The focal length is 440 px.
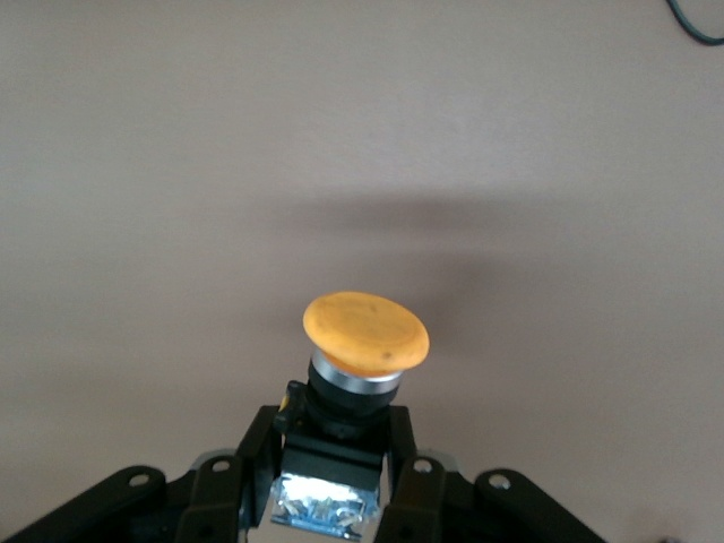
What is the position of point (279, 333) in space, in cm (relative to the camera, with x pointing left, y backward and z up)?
(7.7, -39.6, -5.4)

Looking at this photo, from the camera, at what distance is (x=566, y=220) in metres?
0.347

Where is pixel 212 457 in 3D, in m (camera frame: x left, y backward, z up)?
(0.042, -0.119, -0.050)

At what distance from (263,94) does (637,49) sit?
0.932 ft

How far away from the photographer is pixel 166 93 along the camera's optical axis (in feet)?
1.183

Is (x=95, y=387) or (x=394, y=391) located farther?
(x=95, y=387)

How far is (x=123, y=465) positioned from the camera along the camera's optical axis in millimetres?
447

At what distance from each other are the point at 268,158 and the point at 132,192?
0.128m

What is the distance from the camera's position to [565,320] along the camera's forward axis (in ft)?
1.197

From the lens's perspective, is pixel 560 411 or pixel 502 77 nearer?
pixel 502 77

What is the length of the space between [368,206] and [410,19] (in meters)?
0.144

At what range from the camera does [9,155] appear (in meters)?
0.388

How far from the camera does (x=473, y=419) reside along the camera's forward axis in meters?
0.393

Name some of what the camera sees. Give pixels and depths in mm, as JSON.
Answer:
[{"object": "button", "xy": [367, 333], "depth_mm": 135}]

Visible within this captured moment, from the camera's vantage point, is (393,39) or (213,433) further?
(213,433)

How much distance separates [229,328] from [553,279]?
28.6cm

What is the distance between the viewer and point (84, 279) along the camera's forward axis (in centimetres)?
40.7

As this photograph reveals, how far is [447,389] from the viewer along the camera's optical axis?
38.9cm
